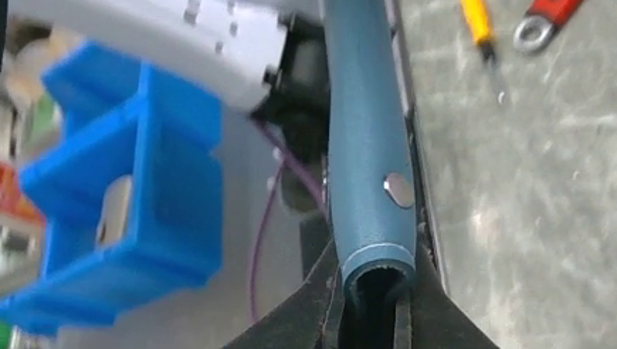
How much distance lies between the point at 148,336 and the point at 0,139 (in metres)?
2.470

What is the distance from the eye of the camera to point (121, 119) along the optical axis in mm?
640

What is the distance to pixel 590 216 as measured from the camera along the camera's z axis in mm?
415

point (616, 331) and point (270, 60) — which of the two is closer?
point (616, 331)

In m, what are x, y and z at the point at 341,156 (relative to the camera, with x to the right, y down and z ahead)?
(0.006, -0.003, 0.112)

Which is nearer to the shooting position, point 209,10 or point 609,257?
point 609,257

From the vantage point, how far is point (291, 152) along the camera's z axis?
511 mm

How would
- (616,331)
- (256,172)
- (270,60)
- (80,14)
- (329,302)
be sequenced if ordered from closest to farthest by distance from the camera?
(329,302), (616,331), (80,14), (270,60), (256,172)

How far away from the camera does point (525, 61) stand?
50.3 centimetres

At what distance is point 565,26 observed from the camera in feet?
1.610

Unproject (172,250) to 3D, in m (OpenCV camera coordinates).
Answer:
(-0.121, 0.069, 0.586)

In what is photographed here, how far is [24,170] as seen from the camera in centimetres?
71.3

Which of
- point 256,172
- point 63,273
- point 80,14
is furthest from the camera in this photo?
point 256,172

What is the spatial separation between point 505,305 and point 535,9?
252 mm

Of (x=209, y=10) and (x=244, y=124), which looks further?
(x=244, y=124)

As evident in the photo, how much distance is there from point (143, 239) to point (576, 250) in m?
0.357

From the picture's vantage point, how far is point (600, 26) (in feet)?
1.540

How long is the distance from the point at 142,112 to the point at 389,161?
0.542m

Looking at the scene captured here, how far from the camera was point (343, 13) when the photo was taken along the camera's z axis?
5.34 inches

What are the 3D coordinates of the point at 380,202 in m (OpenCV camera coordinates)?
(0.012, 0.005, 0.103)

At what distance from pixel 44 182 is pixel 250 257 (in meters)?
0.256

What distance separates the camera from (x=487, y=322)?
0.434 metres

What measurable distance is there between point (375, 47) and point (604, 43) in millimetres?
408
